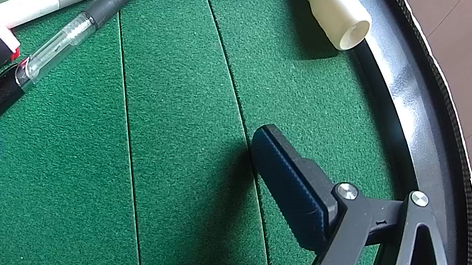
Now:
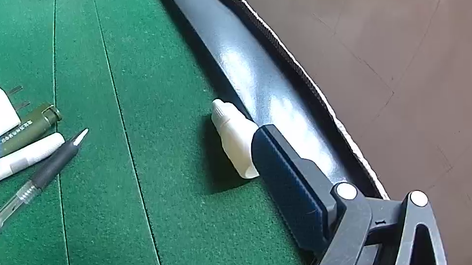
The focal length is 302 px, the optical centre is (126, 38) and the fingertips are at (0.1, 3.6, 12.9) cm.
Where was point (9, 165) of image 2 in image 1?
out of view
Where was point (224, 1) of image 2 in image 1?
out of view
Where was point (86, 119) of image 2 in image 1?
out of view
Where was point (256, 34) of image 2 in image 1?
out of view
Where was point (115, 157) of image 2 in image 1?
[189, 0]
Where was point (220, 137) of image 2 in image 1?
out of view
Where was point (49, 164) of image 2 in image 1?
out of view
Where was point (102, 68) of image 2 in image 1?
out of view
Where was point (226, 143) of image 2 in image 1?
[316, 4]
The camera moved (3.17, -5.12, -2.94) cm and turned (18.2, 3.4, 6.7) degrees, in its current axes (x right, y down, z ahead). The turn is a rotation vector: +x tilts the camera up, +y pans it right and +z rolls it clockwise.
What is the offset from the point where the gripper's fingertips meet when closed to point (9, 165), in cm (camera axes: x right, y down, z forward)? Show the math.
Same point in image 1: out of view, so can't triangulate
Depth by eye ≈ 16.5 cm
Right of the camera ≈ -7.3 cm
Down from the camera ≈ 7.9 cm
From the fingertips = (right, down, depth) - fingertips = (-7.3, 7.9, 16.5) - (0.1, 3.6, 12.9) = (-7.4, 4.3, 3.6) cm
Between the fingers? no
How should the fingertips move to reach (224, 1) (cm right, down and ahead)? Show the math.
Same point in image 1: out of view, so can't triangulate
Depth by eye ≈ 33.1 cm
Right of the camera ≈ 11.2 cm
Down from the camera ≈ -4.2 cm
From the fingertips = (right, down, depth) - fingertips = (11.2, -4.2, 33.1) - (0.1, 3.6, 12.9) = (11.1, -7.8, 20.2) cm
Between the fingers? no
